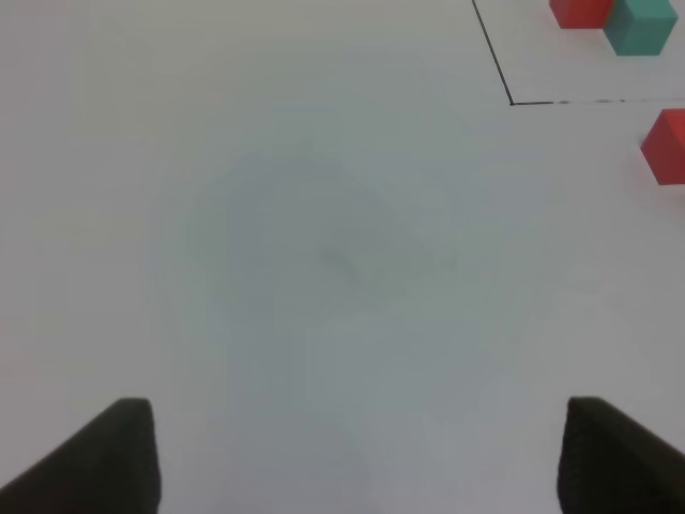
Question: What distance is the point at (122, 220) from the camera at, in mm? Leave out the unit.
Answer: 412

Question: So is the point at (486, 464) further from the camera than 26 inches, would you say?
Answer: No.

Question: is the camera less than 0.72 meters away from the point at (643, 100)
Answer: Yes.

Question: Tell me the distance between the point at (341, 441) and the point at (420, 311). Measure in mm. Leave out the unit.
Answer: 90

